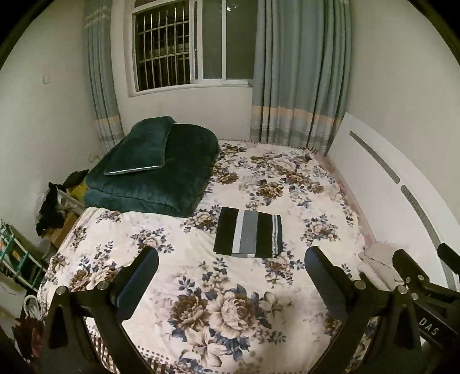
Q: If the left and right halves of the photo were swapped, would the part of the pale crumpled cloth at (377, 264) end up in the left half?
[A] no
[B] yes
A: B
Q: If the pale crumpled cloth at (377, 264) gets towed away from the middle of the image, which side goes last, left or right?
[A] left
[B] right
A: A
